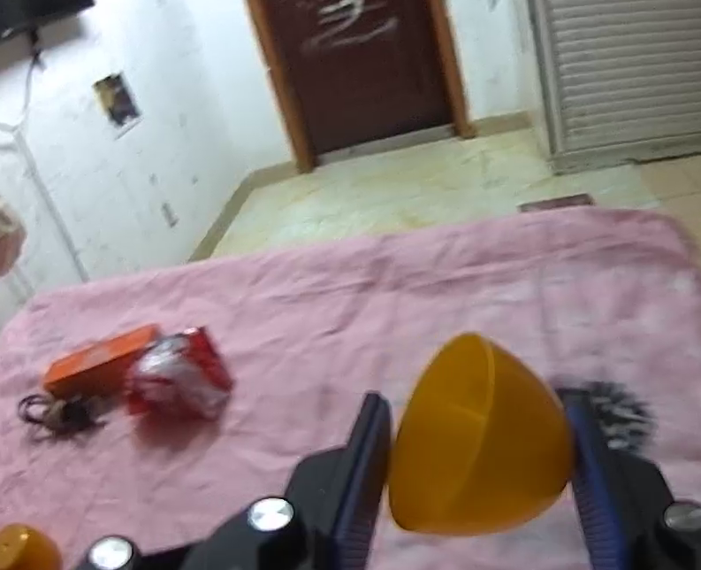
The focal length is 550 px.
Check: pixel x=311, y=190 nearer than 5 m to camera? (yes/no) Yes.
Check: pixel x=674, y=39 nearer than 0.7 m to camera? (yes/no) No.
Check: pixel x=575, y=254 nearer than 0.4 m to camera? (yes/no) Yes.
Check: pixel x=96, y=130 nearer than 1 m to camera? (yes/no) No.
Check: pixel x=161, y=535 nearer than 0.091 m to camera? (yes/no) No.
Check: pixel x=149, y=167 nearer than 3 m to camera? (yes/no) Yes.
